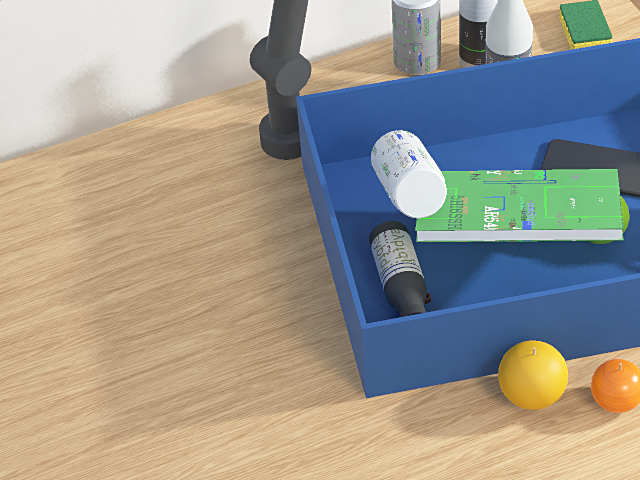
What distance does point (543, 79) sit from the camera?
2104mm

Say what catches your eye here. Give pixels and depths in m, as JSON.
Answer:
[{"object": "sponge", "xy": [584, 24], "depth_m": 2.273}, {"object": "book", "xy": [527, 207], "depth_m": 1.911}]

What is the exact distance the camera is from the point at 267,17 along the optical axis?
235.5cm

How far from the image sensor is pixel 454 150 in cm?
213.9

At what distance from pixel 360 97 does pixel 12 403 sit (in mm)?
578

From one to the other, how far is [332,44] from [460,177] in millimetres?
516

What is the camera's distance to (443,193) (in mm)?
1886

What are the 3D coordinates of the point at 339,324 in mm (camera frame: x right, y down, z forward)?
(23, 101, 1944)

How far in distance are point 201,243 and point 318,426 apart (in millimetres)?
331

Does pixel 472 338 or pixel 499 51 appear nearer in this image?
pixel 472 338

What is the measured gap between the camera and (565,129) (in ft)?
7.069

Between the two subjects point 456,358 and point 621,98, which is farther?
point 621,98

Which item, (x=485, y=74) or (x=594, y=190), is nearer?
(x=594, y=190)

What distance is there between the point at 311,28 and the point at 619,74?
19.66 inches

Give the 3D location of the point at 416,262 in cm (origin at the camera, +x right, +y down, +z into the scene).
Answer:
(11.5, 2.7, 194.8)

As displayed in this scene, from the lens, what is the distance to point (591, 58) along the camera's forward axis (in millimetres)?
2094

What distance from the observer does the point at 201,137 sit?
7.191 feet

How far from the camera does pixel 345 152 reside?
212.8cm
